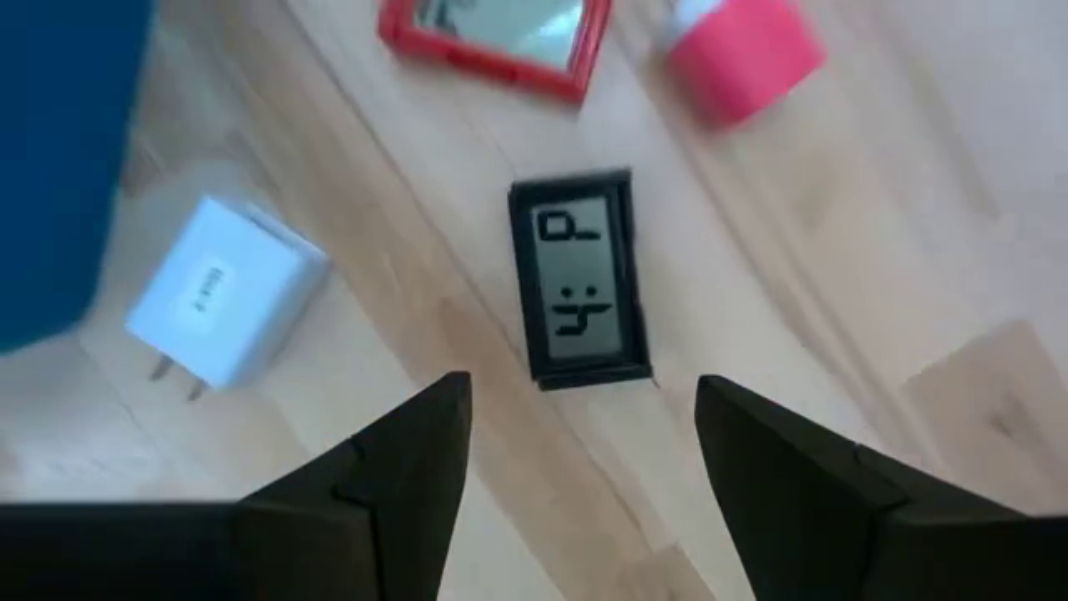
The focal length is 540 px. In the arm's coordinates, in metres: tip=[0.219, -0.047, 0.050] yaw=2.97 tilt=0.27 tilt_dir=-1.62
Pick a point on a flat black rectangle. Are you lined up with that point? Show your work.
Flat black rectangle: pixel (581, 277)
Going straight down, the gripper lands at: (575, 351)
Error right in the image ≈ 0.001 m
Error up in the image ≈ 0.022 m
Image right, in the arm's axes = (cos(yaw), sin(yaw)) = (cos(2.97), sin(2.97)) = (-0.985, 0.171)
Image up, in the arm's axes = (-sin(yaw), cos(yaw)) = (-0.171, -0.985)
Move = error right * image right + error up * image up = 0.001 * (-0.985, 0.171) + 0.022 * (-0.171, -0.985) = (-0.005, -0.021) m
Target = tip + move = (0.219, -0.047) + (-0.005, -0.021) = (0.214, -0.068) m
Length of the move = sqrt((-0.005)^2 + (-0.021)^2) = 0.022 m
Lined up (within 0.02 m)? 0.022 >= 0.02, so no
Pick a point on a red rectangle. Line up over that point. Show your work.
Red rectangle: pixel (498, 34)
Going straight down, the gripper lands at: (575, 351)
Error right in the image ≈ -0.023 m
Error up in the image ≈ 0.094 m
Image right, in the arm's axes = (cos(yaw), sin(yaw)) = (cos(2.97), sin(2.97)) = (-0.985, 0.171)
Image up, in the arm's axes = (-sin(yaw), cos(yaw)) = (-0.171, -0.985)
Move = error right * image right + error up * image up = -0.023 * (-0.985, 0.171) + 0.094 * (-0.171, -0.985) = (0.007, -0.097) m
Target = tip + move = (0.219, -0.047) + (0.007, -0.097) = (0.226, -0.144) m
Length of the move = sqrt(0.007^2 + (-0.097)^2) = 0.097 m
Lined up to begin with (within 0.02 m)? 0.097 >= 0.02, so no
